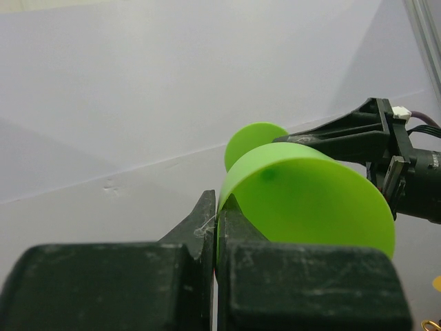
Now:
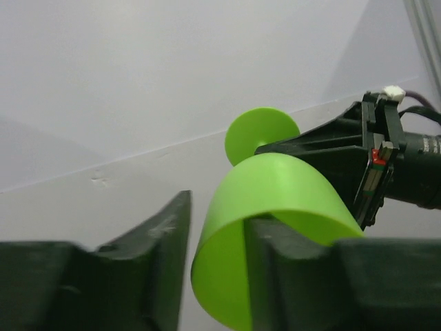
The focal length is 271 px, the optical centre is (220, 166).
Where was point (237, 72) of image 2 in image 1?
[245, 86]
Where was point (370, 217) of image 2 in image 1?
moved
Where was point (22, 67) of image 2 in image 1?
[41, 80]
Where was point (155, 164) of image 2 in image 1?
[165, 174]
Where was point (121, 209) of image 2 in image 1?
[131, 217]
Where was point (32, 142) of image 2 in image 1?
[48, 152]
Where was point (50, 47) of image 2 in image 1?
[67, 61]
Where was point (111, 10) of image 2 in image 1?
[125, 27]
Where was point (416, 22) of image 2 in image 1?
[421, 37]
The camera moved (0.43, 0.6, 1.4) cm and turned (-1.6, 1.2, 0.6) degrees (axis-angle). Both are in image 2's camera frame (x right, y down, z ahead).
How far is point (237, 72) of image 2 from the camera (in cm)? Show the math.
In image 1: (245, 86)
Lens distortion: small
With the camera's turn undone = (245, 86) rotated by (1.6, -1.2, -0.6) degrees = (239, 78)
Disparity in y = 78 - 72 = 6 px, too small to triangulate
Depth ≈ 57.0 cm
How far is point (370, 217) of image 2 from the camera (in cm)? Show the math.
In image 1: it moved, so can't triangulate
Depth ≈ 19.8 cm
